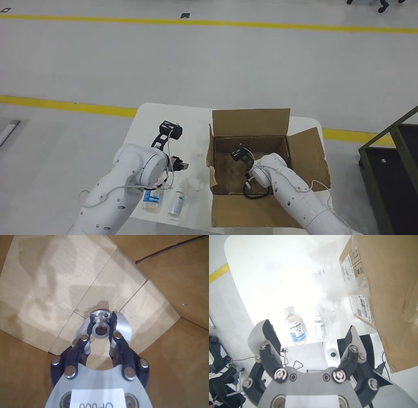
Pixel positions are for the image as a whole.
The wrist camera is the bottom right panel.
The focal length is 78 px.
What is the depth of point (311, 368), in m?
1.274
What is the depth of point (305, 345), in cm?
117.2
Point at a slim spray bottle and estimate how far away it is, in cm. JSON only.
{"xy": [320, 327], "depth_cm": 34.8}
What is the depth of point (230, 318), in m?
1.172
